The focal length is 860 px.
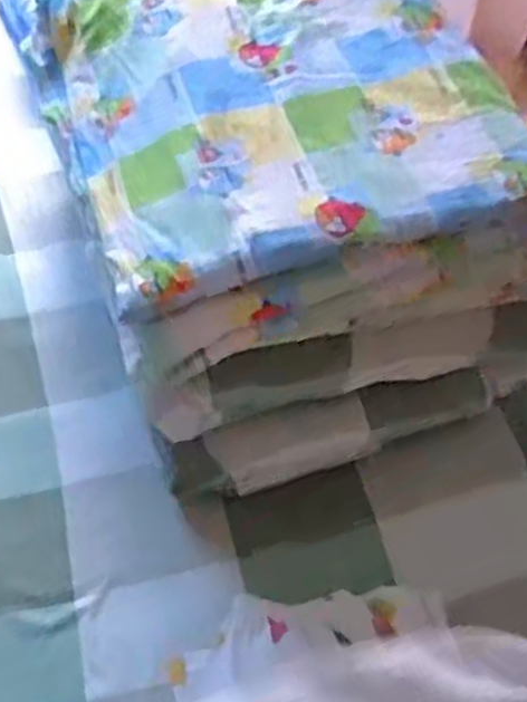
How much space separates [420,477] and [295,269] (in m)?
0.320

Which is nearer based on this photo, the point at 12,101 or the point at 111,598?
the point at 111,598

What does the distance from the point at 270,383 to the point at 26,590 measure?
38.2cm

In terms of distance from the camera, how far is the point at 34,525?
3.397 feet

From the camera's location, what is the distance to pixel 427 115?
41.06 inches

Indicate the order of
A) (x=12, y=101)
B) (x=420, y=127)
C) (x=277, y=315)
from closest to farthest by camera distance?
(x=277, y=315) < (x=420, y=127) < (x=12, y=101)

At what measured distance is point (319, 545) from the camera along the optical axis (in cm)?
104.0

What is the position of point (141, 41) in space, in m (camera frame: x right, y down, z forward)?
(-0.153, -0.383, 1.068)

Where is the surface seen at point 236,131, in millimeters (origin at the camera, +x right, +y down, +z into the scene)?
(-33, -250, 991)

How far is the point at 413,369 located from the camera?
1.061 metres

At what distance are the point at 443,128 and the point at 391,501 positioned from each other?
0.441 meters

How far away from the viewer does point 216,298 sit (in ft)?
2.906

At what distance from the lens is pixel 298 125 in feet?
3.291

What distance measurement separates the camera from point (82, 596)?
3.217 ft

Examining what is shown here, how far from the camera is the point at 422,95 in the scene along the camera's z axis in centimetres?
106.0

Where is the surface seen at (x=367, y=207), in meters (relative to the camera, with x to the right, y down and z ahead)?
(0.107, -0.151, 0.927)

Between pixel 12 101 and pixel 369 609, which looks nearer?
pixel 369 609

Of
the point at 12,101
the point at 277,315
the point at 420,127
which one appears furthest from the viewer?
the point at 12,101

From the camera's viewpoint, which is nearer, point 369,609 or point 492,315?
point 369,609

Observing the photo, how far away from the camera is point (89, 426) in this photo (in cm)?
114.5

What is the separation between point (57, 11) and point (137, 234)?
1.337 feet

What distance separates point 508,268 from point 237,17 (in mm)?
460

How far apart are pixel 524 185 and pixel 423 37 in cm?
25.5
